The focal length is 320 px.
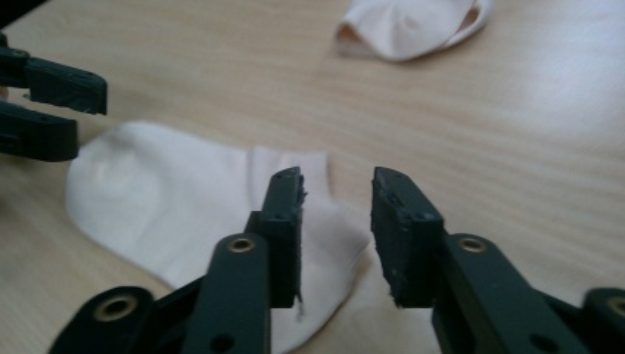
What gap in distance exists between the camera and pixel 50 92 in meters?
0.182

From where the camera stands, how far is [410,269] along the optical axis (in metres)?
0.075

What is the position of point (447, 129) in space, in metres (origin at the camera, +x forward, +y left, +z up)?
(0.167, -0.071, 0.025)

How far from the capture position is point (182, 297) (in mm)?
64

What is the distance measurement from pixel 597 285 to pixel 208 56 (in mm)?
267

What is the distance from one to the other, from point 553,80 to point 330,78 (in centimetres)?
12.4

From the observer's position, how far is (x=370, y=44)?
20.6 cm

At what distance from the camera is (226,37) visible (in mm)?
265

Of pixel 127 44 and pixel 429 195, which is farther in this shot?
pixel 127 44

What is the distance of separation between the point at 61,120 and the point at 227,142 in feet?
0.268

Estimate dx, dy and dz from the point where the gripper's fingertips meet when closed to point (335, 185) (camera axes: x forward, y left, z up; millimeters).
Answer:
(48, -3, 2)

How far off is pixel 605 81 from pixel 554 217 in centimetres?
9.0

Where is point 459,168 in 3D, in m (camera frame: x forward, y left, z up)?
(0.152, -0.070, 0.004)

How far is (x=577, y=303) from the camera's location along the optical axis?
4.43 inches

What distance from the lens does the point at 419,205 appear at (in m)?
0.078

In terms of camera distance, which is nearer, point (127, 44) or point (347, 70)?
point (347, 70)

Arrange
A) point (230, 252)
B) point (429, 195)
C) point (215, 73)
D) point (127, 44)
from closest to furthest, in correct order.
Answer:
1. point (230, 252)
2. point (429, 195)
3. point (215, 73)
4. point (127, 44)

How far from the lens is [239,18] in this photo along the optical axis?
0.917 ft

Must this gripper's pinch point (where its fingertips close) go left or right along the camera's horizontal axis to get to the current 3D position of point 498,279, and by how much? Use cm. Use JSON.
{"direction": "right", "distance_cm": 2.6}

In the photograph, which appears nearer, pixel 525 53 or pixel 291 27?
pixel 525 53

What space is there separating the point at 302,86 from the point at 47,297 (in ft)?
0.588

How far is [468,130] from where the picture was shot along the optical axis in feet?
0.538

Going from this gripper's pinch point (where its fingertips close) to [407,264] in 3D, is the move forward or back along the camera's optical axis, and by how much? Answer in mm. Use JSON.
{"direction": "back", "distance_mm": 38}

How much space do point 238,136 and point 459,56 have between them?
0.474 feet

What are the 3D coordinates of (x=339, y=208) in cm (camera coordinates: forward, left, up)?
(15.2, -1.3, -1.5)

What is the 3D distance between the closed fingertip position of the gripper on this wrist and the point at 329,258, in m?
0.040

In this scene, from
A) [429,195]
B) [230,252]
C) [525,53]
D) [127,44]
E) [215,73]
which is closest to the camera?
[230,252]
